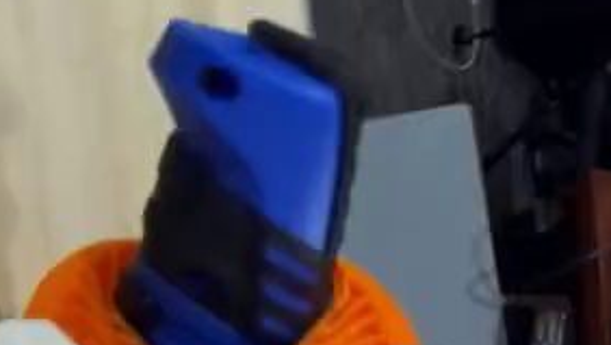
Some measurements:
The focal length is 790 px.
Q1. What's the depth to point column 503, row 341 (cm)? Tell me briefly.
A1. I'd say 149 cm.

Q2. closer to camera: point column 204, row 179 or point column 525, row 150? Tell me briefly.
A2. Looks like point column 204, row 179.

Q3. Can you tell how much farther the camera is from point column 432, row 137 than from point column 87, row 235 (cm)? Tell me briefly.
A3. 103 cm, approximately.

Q4. Estimate how far point column 432, row 137 lies from point column 204, row 179 in the physical scene. Measure in cm. Tell me briefly.
A4. Roughly 125 cm in a straight line.

Q5. which is nearer, point column 404, row 150 or point column 330, row 181
Tell me briefly.
A5. Point column 330, row 181 is nearer the lens.

Q6. What is the Euclidean distance between point column 503, row 341 and point column 404, row 150 (cm)? Tell me briefly.
A6. Best guess: 42 cm.

